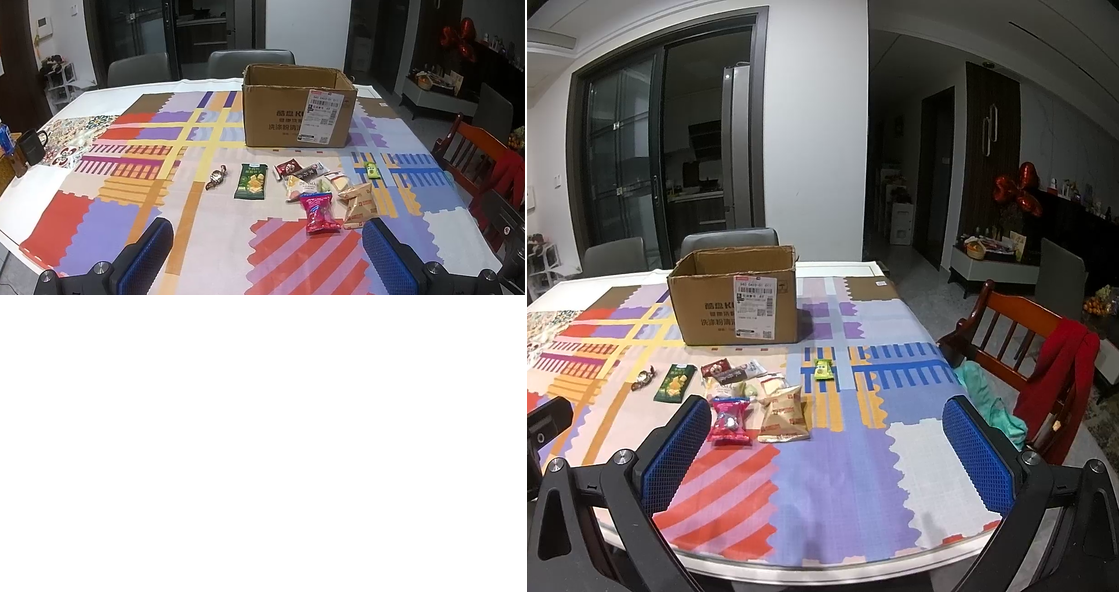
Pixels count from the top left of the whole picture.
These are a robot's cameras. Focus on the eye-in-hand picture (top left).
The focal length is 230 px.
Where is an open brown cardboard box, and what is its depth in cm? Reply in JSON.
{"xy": [299, 110], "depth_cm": 46.3}
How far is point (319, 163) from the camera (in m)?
0.459
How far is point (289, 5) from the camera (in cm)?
132.7
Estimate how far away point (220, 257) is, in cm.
31.3
